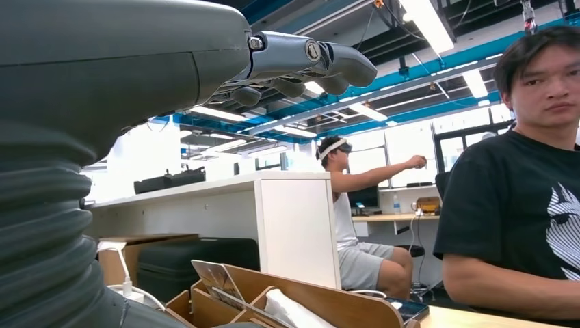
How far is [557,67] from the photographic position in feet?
1.843

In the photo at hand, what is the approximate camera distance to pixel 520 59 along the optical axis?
0.602m

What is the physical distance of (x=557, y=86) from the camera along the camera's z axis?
1.850 ft

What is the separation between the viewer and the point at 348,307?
160mm
